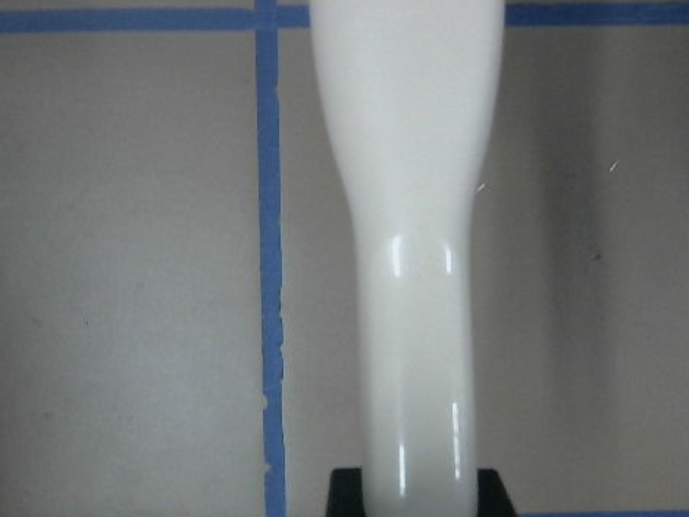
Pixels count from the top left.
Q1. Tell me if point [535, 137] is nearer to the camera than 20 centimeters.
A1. nope

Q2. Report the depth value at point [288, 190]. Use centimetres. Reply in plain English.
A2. Point [288, 190] is at a depth of 31.5 centimeters.

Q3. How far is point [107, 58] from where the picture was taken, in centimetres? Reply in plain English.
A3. The camera is separated from point [107, 58] by 31.1 centimeters.

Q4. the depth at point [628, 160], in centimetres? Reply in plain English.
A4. In camera coordinates, point [628, 160] has a depth of 31.2 centimeters.

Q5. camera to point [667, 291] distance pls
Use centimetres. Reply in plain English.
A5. The distance between the lens and point [667, 291] is 31.9 centimeters.

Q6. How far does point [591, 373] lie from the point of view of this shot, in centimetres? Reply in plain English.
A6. The camera sees point [591, 373] at a depth of 32.3 centimeters.

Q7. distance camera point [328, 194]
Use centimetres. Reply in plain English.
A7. Point [328, 194] sits 31.5 centimeters from the camera.

